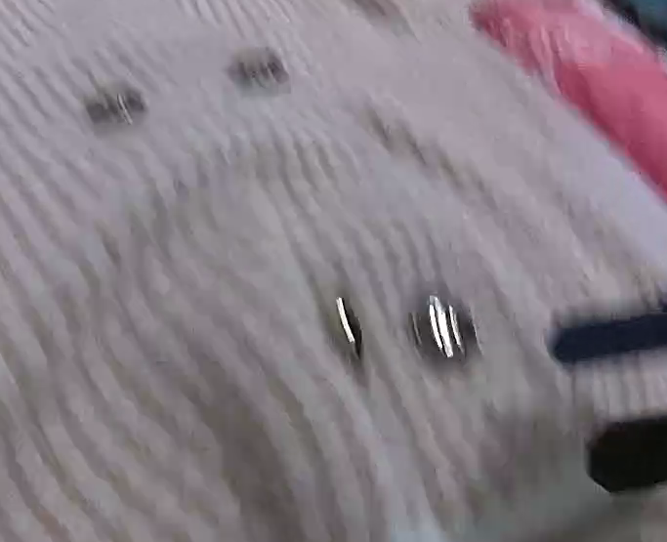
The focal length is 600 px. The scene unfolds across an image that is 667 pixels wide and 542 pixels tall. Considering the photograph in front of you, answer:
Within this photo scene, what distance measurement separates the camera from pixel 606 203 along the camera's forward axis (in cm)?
35.5

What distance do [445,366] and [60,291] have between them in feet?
0.44

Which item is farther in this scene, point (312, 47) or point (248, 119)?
point (312, 47)

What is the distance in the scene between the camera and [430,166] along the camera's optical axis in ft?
0.99

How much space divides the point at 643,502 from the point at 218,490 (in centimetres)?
16.8

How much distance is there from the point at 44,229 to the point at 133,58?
0.16 meters

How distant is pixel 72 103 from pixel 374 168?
0.488 feet

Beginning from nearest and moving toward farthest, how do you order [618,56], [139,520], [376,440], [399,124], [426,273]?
[139,520] → [376,440] → [426,273] → [399,124] → [618,56]

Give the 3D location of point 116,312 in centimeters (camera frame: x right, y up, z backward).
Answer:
(-6.8, -1.1, -18.2)

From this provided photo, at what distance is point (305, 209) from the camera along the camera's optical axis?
0.23m

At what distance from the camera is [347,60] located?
14.99 inches

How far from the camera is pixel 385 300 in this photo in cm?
21.8

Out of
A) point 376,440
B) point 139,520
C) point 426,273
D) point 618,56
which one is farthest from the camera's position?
point 618,56

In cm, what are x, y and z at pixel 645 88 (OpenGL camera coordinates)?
(32.3, 21.2, -55.8)

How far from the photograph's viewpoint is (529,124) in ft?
1.24

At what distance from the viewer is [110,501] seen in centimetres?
14.4

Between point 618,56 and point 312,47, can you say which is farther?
point 618,56

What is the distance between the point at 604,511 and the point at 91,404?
7.25 inches

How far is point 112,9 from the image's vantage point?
1.176ft

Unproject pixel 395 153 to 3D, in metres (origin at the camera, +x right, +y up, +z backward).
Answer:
(0.031, 0.060, -0.298)

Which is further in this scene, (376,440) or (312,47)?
(312,47)

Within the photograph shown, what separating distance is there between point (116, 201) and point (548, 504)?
191 millimetres

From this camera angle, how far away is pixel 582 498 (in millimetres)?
198
